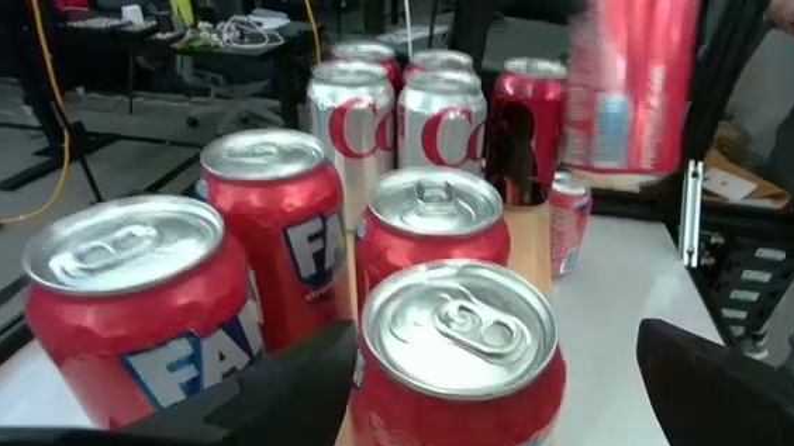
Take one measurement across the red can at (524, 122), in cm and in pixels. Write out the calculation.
Real size ≈ 12.4 cm
Opposite edges: (516, 204), (532, 58)
Apparent size = √((532 − 516)² + (204 − 58)²) = 147 px
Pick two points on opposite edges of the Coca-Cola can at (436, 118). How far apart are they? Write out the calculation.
Real size ≈ 6.2 cm
Opposite edges: (397, 115), (483, 123)
Apparent size = √((483 − 397)² + (123 − 115)²) = 86 px
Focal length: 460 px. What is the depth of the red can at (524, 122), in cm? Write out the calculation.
Depth = focal length × real size ÷ apparent size = 460 × 12.4 ÷ 147 = 38.8 cm
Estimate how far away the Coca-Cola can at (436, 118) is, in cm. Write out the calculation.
Depth = focal length × real size ÷ apparent size = 460 × 6.2 ÷ 86 = 33.2 cm
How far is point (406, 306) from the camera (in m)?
0.131
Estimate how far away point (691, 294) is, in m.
0.591
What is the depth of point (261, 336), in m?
0.175
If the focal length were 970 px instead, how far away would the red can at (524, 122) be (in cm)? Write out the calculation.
Depth = focal length × real size ÷ apparent size = 970 × 12.4 ÷ 147 = 81.8 cm
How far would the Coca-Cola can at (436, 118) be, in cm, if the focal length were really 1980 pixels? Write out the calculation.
Depth = focal length × real size ÷ apparent size = 1980 × 6.2 ÷ 86 = 142.7 cm
